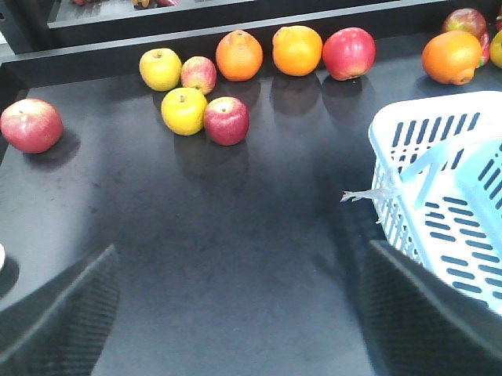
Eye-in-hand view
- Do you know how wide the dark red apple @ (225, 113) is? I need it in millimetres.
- Probably around 71 millimetres.
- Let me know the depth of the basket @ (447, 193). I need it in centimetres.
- About 55.4 centimetres from the camera.
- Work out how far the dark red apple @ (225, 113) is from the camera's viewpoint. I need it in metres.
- 0.611 metres, roughly.
